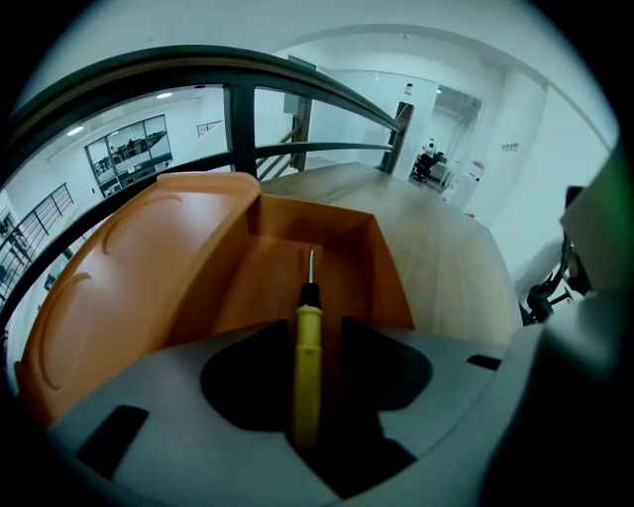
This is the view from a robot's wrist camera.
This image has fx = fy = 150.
Prompt: the orange box at pixel (337, 266) or pixel (272, 307) nearer to camera
a) the orange box at pixel (337, 266) b) pixel (272, 307)
Response: b) pixel (272, 307)

Prompt: Is pixel (333, 154) out past 6000 mm from the camera?
a) No b) Yes
Response: a) No

Prompt: Please tell me whether pixel (190, 192) or pixel (421, 297) is farther from the camera.
a) pixel (190, 192) b) pixel (421, 297)
Response: b) pixel (421, 297)

Prompt: Depth of pixel (385, 226) from the viewer?
a) 413 mm b) 230 mm c) 742 mm d) 128 mm
Response: b) 230 mm

Prompt: I'm checking: pixel (448, 283) further than 70 mm from the camera?
a) No b) Yes
Response: b) Yes

Prompt: The orange box at pixel (337, 266) to pixel (272, 307), how far?
a) 76 mm b) 133 mm c) 44 mm
Response: a) 76 mm

Prompt: How far does pixel (328, 298) lie from the point of view of this shot?
a) 63 mm b) 129 mm
Response: b) 129 mm

